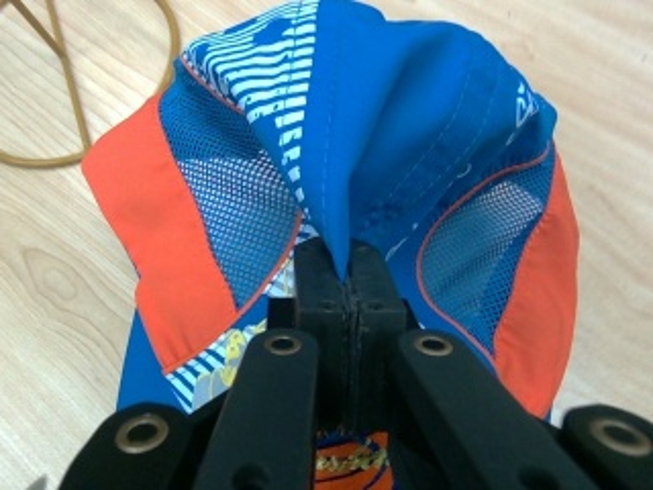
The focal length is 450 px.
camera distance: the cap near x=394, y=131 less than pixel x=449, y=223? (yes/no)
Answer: Yes
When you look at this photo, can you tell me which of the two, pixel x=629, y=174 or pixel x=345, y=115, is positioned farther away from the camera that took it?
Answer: Pixel x=629, y=174
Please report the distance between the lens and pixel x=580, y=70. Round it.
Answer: About 27 cm
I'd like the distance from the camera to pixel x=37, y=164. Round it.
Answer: About 26 cm
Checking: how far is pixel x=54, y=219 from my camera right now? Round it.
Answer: About 25 cm
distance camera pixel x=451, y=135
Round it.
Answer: About 12 cm
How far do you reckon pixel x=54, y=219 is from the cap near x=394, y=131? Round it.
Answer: About 22 cm
